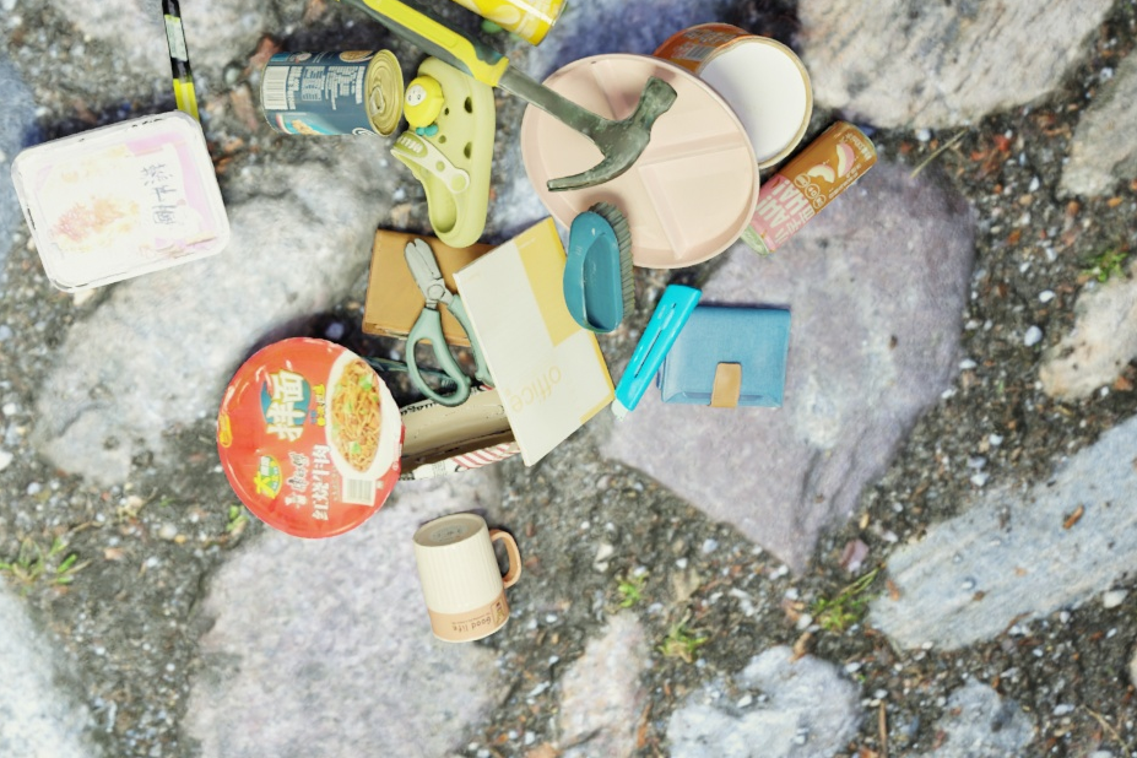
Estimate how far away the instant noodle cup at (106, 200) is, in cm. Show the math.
Opposite edges: (28, 227), (216, 175)
Physical size parallel to the image plane ≈ 18.0 cm
Apparent size = sqrt((216 - 28)^2 + (227 - 175)^2) = 195 px
Focal length ≈ 1130 px
Depth = focal length * physical size / apparent size = 1130 * 18.0 / 195 = 104.3 cm
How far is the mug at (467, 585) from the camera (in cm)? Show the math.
Opposite edges: (467, 512), (467, 642)
Physical size parallel to the image plane ≈ 13.4 cm
Apparent size = 642 - 512 = 130 px
Depth = focal length * physical size / apparent size = 1130 * 13.4 / 130 = 116.5 cm
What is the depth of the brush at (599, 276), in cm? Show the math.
Opposite edges: (596, 203), (601, 334)
Physical size parallel to the image plane ≈ 12.7 cm
Apparent size = sqrt((601 - 596)^2 + (334 - 203)^2) = 131 px
Depth = focal length * physical size / apparent size = 1130 * 12.7 / 131 = 109.5 cm
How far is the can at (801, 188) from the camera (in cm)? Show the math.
Opposite edges: (744, 241), (867, 135)
Physical size parallel to the image plane ≈ 16.2 cm
Apparent size = sqrt((867 - 744)^2 + (241 - 135)^2) = 162 px
Depth = focal length * physical size / apparent size = 1130 * 16.2 / 162 = 113.0 cm
